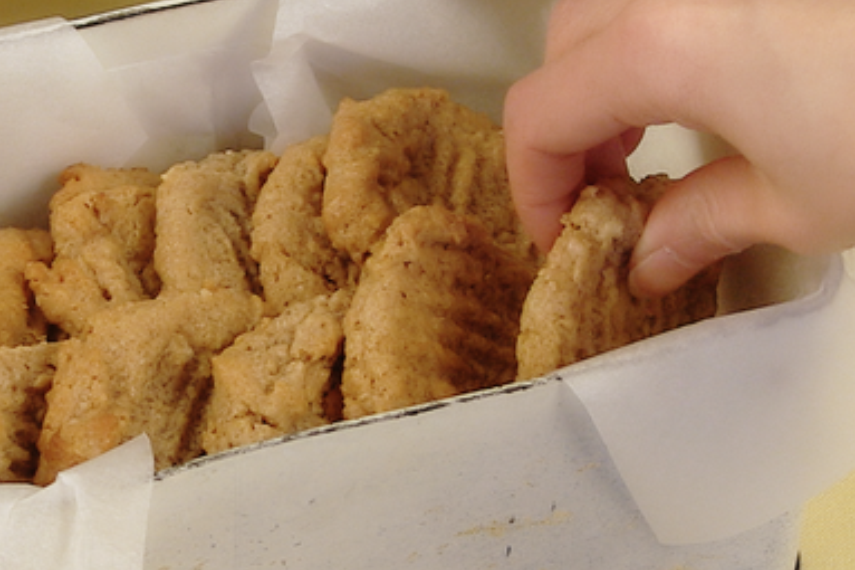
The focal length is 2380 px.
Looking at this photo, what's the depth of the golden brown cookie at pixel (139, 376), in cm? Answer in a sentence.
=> The depth of the golden brown cookie at pixel (139, 376) is 50.8 centimeters.
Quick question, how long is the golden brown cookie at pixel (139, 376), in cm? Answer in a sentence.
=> At its longest, the golden brown cookie at pixel (139, 376) measures roughly 6.0 centimeters.
